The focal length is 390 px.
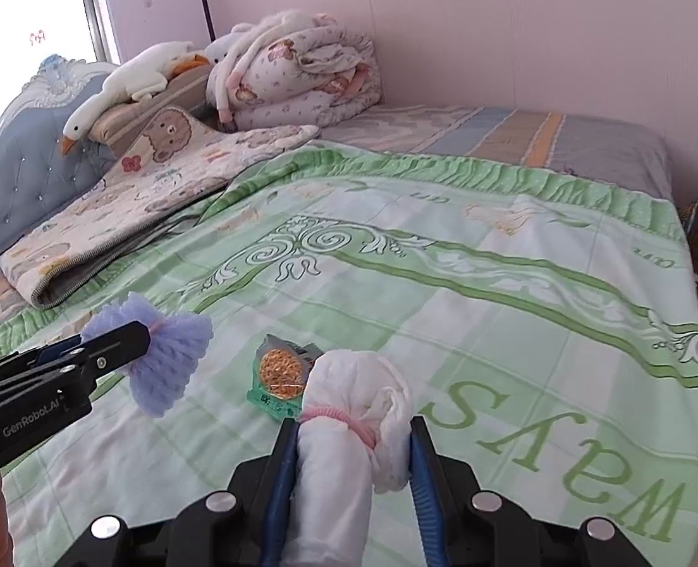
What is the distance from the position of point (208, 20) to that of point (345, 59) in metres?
1.352

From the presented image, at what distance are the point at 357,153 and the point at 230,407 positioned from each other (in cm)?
75.7

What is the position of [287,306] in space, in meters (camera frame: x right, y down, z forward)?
(-0.069, 0.025, 0.429)

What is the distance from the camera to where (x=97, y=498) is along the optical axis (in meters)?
0.239

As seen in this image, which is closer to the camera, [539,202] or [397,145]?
[539,202]

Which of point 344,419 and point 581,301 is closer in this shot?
point 344,419

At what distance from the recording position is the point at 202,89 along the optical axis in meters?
1.458

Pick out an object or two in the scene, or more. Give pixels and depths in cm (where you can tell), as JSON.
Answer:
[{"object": "folded quilt", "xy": [150, 197]}, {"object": "green snack packet", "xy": [279, 377], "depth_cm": 28.7}, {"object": "purple foam net", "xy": [170, 362]}, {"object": "goose toy", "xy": [123, 90], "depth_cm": 134.6}]

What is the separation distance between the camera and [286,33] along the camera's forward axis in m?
1.239

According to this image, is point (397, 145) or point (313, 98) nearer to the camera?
point (397, 145)

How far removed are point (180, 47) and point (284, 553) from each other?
6.752ft

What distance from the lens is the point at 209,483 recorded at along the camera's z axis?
0.815ft

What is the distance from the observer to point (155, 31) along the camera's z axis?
1.727 metres

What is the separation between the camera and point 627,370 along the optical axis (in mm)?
268

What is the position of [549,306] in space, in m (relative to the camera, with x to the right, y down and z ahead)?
(0.197, 0.018, 0.346)

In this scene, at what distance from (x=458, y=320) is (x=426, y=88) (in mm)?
1466

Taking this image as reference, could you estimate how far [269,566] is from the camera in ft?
0.202

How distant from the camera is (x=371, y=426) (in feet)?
0.352
